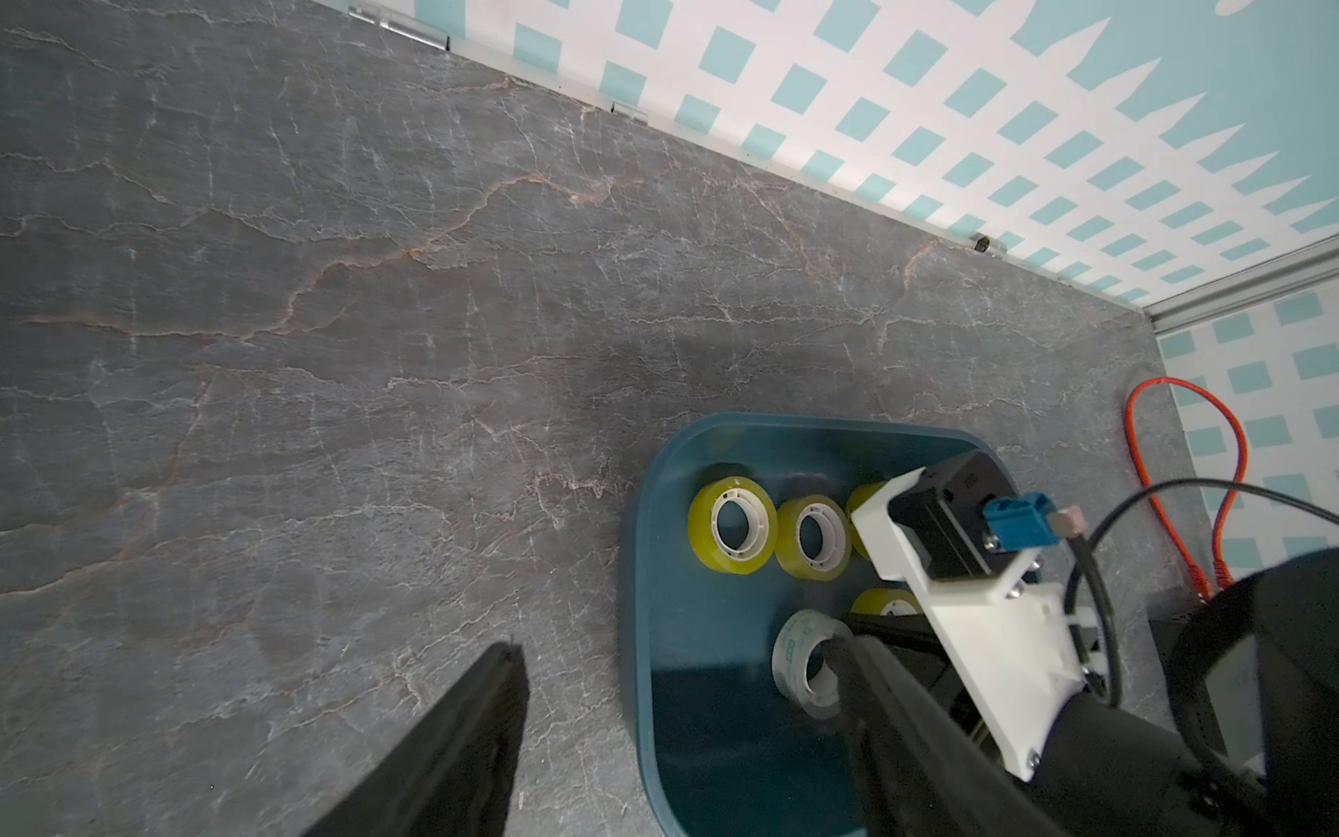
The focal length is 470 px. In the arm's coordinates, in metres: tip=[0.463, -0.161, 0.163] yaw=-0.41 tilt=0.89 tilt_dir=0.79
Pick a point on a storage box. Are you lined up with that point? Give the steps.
Storage box: at (643, 615)
Going straight down, the gripper lands at: (550, 621)
Offset right in the picture ≈ 0.023 m
Offset up in the picture ≈ 0.005 m
Picture right, in the arm's axes = (cos(yaw), sin(yaw)) = (cos(-0.41), sin(-0.41)) = (0.917, -0.399)
Picture up, in the arm's axes = (-sin(yaw), cos(yaw)) = (0.399, 0.917)
Move = offset right · picture right + offset up · picture up = 0.023 · (0.917, -0.399) + 0.005 · (0.399, 0.917) = (0.023, -0.005) m
Goal = tip + move = (0.463, -0.161) + (0.023, -0.005) = (0.486, -0.166) m
Distance to move = √(0.023² + (-0.005)²) = 0.024 m
Lined up (within 0.02 m)? 0.024 ≥ 0.02, so no
